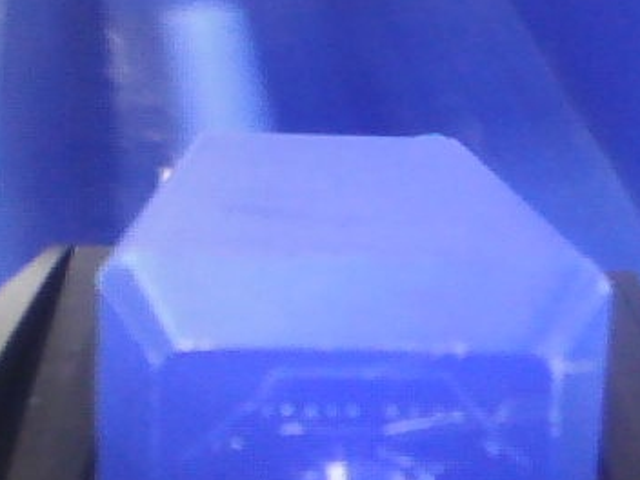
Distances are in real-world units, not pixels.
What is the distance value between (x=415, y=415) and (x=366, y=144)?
0.054m

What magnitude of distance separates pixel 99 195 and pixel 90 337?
0.437 meters

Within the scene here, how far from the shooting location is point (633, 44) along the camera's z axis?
48.7 centimetres

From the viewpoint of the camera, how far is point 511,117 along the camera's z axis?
567mm

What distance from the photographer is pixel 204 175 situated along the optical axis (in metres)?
0.107

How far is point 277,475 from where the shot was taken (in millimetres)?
74

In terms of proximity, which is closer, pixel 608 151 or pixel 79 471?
pixel 79 471

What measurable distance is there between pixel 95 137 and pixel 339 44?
181 millimetres

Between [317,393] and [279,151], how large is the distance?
51mm

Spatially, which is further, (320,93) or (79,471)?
(320,93)

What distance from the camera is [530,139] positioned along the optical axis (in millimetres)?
554

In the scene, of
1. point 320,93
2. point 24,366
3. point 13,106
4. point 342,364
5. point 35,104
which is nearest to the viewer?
point 342,364

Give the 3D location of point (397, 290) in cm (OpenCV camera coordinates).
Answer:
(0.7, 0.4, 7.7)

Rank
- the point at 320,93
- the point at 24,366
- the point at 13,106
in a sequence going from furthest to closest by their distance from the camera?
the point at 320,93 > the point at 13,106 > the point at 24,366

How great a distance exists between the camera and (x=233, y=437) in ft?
0.238

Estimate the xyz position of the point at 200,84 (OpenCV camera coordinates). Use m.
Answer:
(-0.080, -0.104, 0.595)

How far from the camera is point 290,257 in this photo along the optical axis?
0.080 meters

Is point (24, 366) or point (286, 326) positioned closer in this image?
point (286, 326)

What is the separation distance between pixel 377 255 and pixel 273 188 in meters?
0.023

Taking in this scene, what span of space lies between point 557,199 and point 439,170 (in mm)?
433

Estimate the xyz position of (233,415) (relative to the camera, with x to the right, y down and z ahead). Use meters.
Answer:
(-0.007, 0.013, 0.072)

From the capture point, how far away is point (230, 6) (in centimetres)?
64.1

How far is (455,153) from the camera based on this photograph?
0.116 m
